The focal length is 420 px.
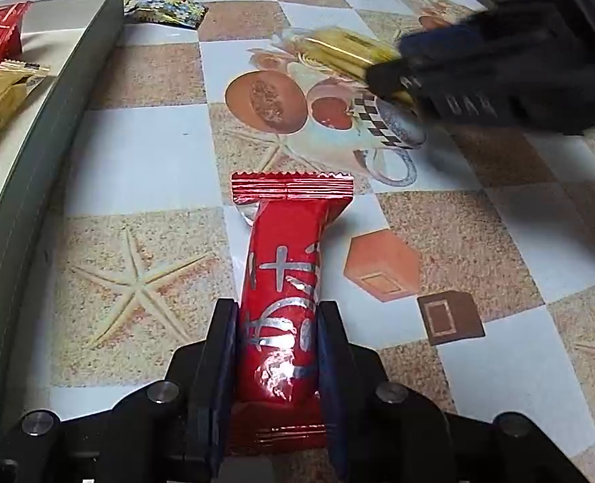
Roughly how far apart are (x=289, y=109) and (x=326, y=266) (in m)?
0.09

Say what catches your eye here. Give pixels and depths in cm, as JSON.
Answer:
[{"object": "tray", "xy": [34, 169], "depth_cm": 11.9}, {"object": "red bar", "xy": [283, 290], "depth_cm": 11.6}]

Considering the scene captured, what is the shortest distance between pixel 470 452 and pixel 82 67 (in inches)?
7.73

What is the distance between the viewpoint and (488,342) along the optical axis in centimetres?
13.9

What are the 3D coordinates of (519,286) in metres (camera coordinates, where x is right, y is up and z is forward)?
(0.094, -0.021, 0.157)

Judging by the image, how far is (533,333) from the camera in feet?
0.47

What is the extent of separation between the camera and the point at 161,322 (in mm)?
124

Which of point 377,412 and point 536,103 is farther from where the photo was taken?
point 536,103

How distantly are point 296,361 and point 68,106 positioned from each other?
134 millimetres

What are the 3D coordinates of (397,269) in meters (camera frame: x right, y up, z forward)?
(0.037, -0.011, 0.151)

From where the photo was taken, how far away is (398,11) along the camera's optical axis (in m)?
0.31

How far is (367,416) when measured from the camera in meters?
0.08

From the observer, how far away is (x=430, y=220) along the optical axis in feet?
0.55

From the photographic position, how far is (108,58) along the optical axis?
19.7 cm

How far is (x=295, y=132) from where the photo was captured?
18.7 centimetres

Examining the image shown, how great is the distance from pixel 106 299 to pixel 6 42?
0.16 m

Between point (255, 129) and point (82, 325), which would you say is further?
point (255, 129)
